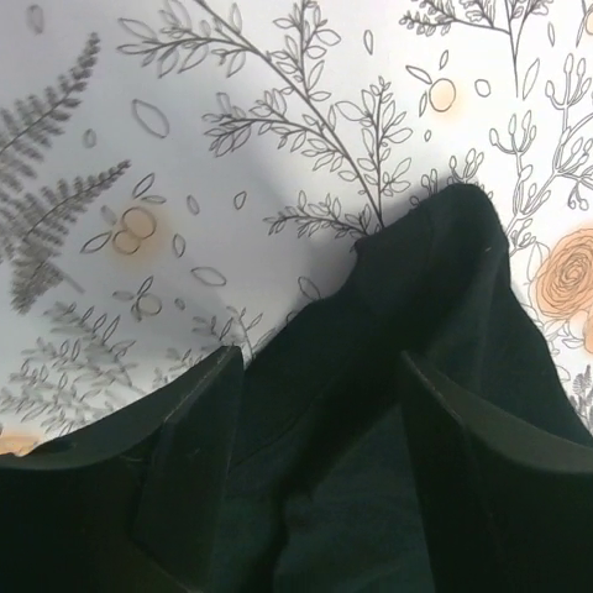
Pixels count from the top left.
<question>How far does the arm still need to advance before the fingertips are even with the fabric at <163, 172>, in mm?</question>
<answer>Still 24 millimetres.</answer>
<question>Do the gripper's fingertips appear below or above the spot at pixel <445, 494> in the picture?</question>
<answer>The gripper's fingertips appear above the spot at pixel <445, 494> in the picture.</answer>
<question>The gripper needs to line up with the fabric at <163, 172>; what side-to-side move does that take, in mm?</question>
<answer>39 millimetres to the left to line up with the fabric at <163, 172>.</answer>
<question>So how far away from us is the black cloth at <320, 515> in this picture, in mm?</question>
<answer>I'd say 185 millimetres.</answer>
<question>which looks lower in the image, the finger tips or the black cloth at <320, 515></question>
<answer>In the image, the black cloth at <320, 515> appears lower than the finger tips.</answer>
